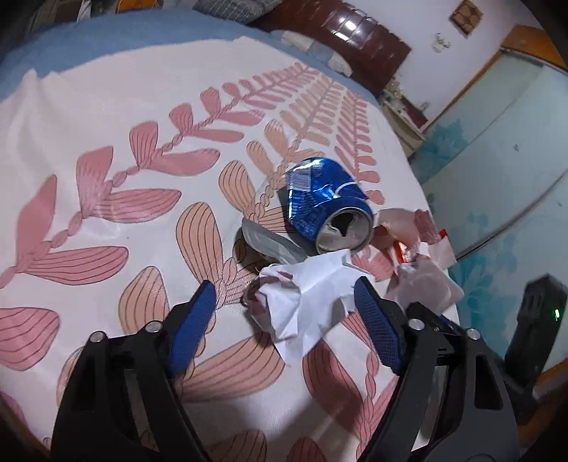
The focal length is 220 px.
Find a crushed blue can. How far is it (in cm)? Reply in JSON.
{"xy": [330, 210], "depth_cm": 17.3}
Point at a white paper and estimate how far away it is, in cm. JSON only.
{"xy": [306, 297], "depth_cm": 12.0}
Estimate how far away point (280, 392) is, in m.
0.093
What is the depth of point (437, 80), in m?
1.270
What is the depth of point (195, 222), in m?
0.154
